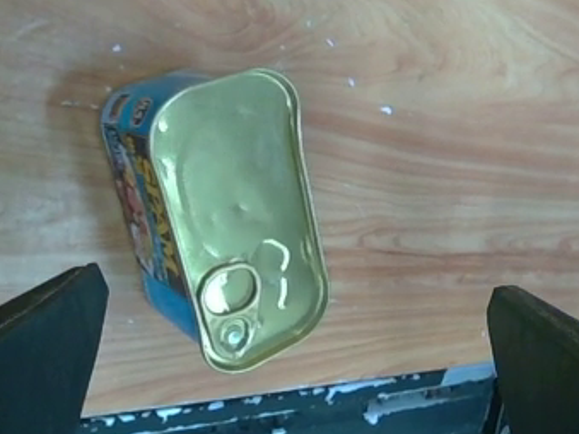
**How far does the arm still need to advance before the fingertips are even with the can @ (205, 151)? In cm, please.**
~6.5 centimetres

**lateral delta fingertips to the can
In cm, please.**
Left 2.9 centimetres

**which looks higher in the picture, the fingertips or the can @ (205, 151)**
The can @ (205, 151)

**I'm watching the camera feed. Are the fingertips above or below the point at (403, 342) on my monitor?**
Above

